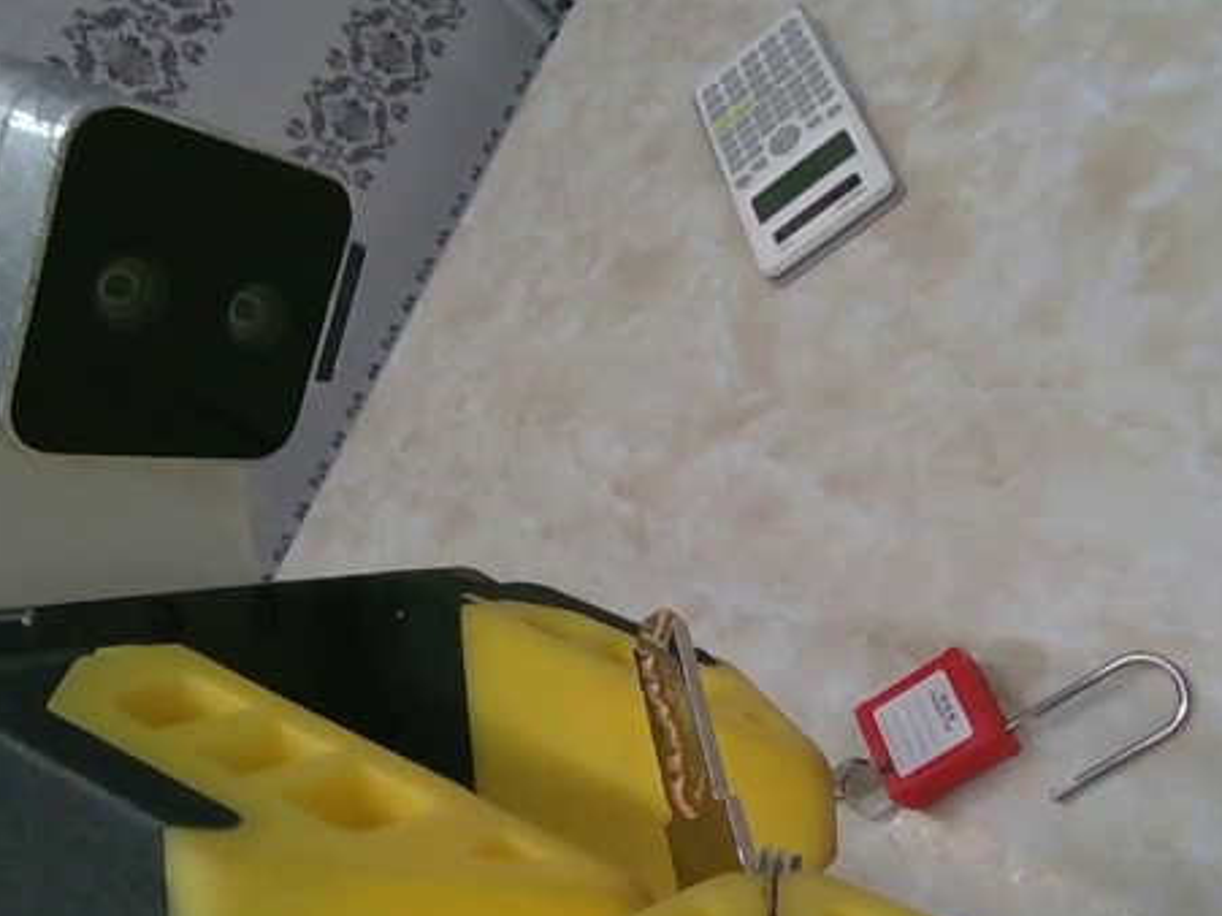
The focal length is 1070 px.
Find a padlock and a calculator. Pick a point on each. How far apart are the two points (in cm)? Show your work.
Padlock: at (936, 727), depth ~ 36.4 cm
Calculator: at (808, 177), depth ~ 52.8 cm
Difference across the image ~ 24.4 cm
Depth difference = 52.8 - 36.4 = 16.4 cm
Distance = sqrt(difference across the image**2 + depth difference**2) = sqrt(24.4**2 + 16.4**2) = 29.4 cm
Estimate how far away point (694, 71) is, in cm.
65.1
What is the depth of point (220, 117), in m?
0.707
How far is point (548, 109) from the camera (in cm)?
74.2
